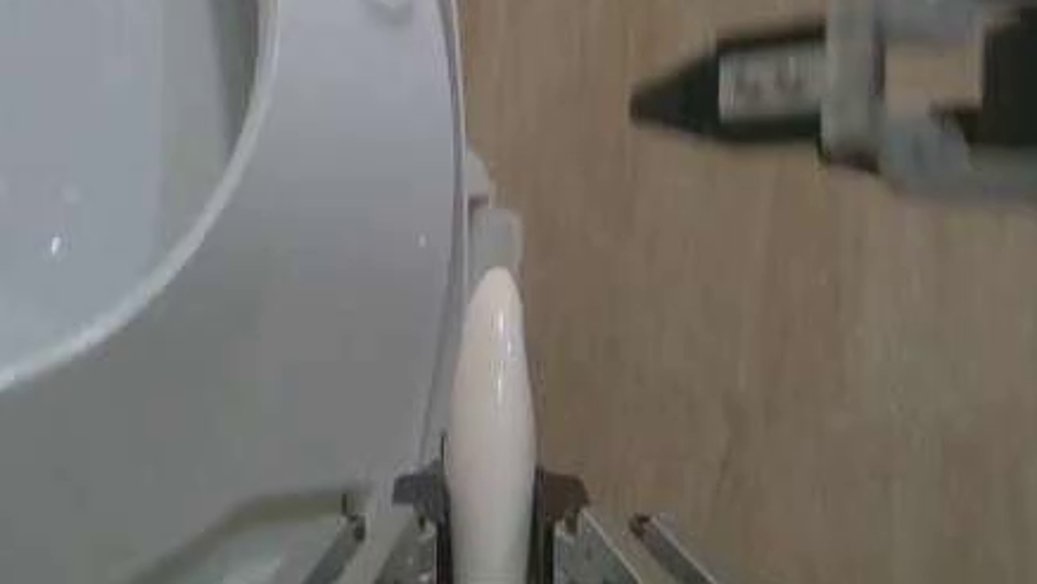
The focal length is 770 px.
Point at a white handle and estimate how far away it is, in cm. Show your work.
Pixel: (492, 428)
Edges: (447, 427), (535, 427)
Size in the image = 535 − 447 = 88 px
Actual size ≈ 2.1 cm
Depth = focal length × actual size ÷ size in the image = 770 × 2.1 ÷ 88 = 18.4 cm
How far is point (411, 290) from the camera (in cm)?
29.8
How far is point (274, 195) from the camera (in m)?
0.256
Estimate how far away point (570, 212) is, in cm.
63.7
